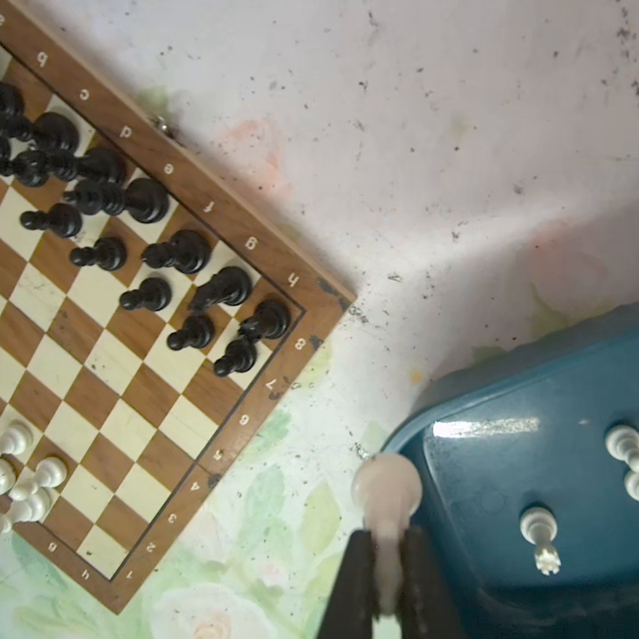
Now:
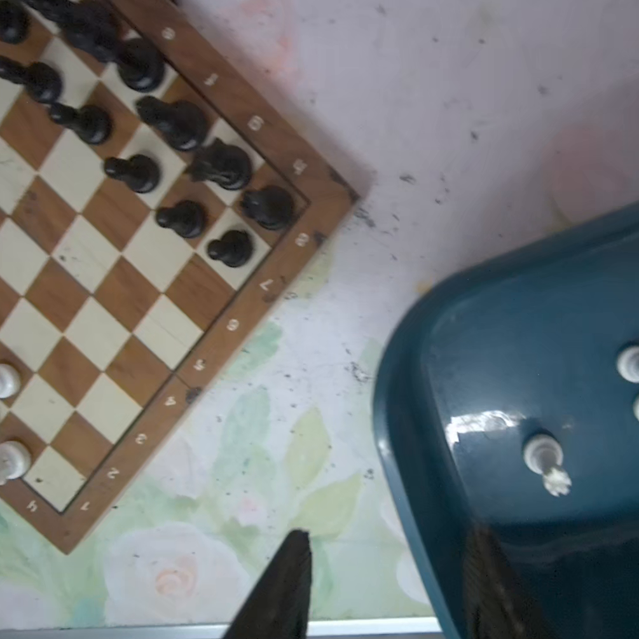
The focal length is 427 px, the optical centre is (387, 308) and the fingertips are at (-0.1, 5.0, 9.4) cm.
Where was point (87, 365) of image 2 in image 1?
[122, 457]
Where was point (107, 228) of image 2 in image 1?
[129, 340]
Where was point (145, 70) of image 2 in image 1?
[151, 207]
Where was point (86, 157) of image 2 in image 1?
[106, 280]
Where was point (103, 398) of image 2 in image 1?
[137, 484]
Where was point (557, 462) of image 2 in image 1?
[550, 537]
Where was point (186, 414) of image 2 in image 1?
[210, 492]
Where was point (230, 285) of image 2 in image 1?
[239, 386]
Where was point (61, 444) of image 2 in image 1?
[105, 523]
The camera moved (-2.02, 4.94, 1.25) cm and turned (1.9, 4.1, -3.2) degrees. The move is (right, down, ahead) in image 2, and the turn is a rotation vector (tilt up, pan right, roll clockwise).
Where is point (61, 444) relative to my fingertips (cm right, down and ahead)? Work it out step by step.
Match in image 1: (105, 523)
Lens distortion: small, but non-square pixels can throw off triangulation
Depth: about 21.9 cm
Right of the camera: about -16.7 cm
Down from the camera: about 6.5 cm
From the fingertips = (right, down, depth) - fingertips = (-16.7, 6.5, 21.9) - (-0.1, 5.0, 9.4) = (-16.6, 1.5, 12.5) cm
If I closed now, would that point be between the fingertips? no
